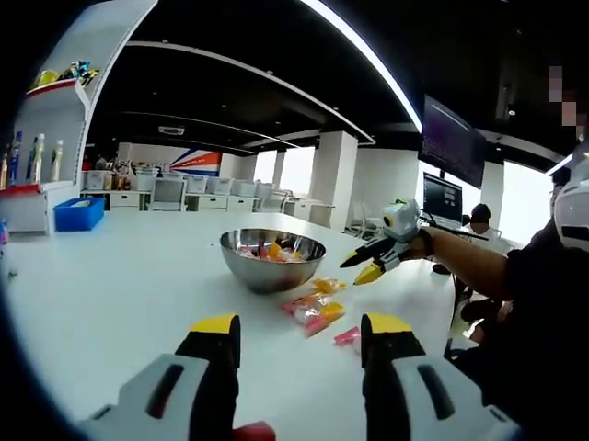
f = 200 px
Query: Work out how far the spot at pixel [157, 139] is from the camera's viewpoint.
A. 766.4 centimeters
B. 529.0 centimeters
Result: B. 529.0 centimeters
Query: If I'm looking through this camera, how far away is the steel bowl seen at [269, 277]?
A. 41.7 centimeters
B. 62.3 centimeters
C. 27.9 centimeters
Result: C. 27.9 centimeters
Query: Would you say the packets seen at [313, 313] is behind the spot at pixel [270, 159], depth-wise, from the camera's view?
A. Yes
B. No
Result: B. No
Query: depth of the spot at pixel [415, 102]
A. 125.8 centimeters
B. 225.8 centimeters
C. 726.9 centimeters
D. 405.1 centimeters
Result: B. 225.8 centimeters
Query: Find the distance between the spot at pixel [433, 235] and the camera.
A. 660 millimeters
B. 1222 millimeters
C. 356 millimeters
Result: C. 356 millimeters
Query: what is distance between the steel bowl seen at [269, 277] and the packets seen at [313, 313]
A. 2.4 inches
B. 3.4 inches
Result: B. 3.4 inches
